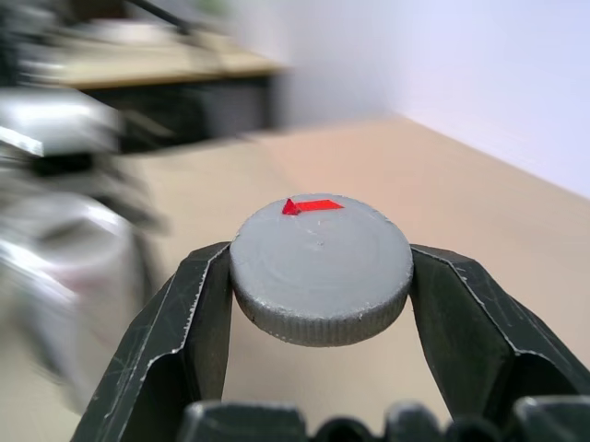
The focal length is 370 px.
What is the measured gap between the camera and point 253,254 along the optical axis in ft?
0.305

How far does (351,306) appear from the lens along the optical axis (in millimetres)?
79

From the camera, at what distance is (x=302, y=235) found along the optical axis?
98 mm

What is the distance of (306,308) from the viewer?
0.078 m

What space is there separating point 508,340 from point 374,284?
30 millimetres

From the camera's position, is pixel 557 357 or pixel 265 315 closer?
pixel 557 357

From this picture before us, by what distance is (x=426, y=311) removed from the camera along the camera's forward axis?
0.282 feet

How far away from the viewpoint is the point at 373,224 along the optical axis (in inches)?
4.01

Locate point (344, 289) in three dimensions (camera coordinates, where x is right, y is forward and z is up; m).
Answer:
(0.013, 0.082, -0.016)

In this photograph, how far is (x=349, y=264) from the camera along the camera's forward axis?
89mm

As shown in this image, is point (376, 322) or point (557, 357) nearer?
point (557, 357)

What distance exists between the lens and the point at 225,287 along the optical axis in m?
0.087

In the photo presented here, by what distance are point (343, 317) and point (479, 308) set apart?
0.026 m

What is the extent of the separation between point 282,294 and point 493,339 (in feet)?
0.138

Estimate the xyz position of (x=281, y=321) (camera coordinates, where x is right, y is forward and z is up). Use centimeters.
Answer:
(-0.1, 7.9, -2.2)

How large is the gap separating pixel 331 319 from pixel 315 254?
0.80 inches

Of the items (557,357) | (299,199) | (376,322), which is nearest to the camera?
(557,357)
